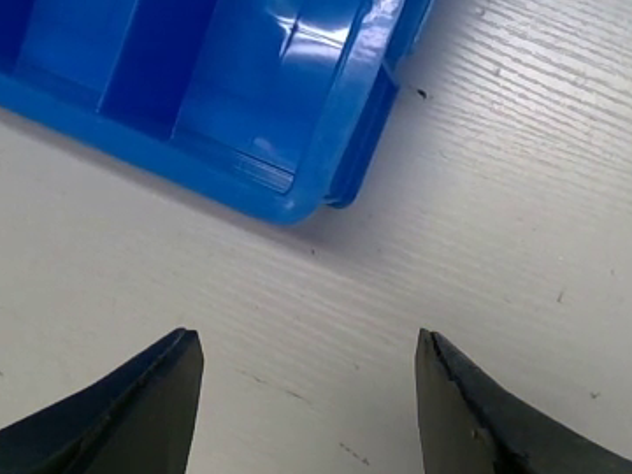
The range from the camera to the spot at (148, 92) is 27.3cm.
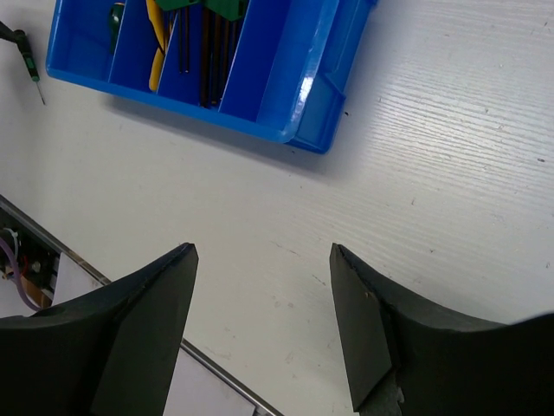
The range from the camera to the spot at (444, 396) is 5.7cm.
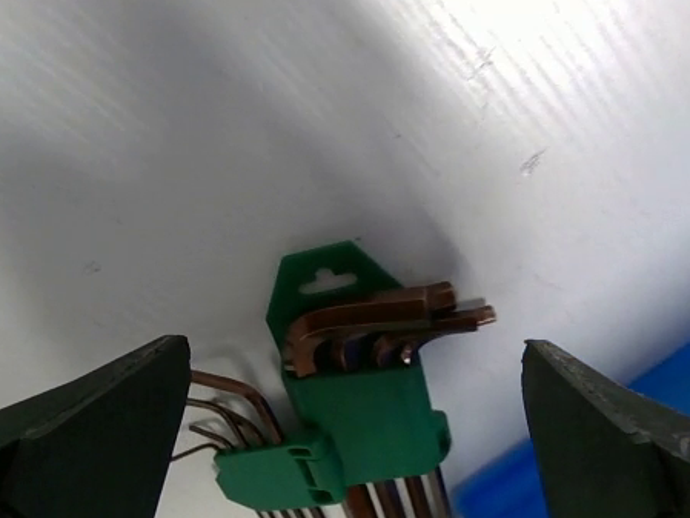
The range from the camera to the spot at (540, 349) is 13.3cm.
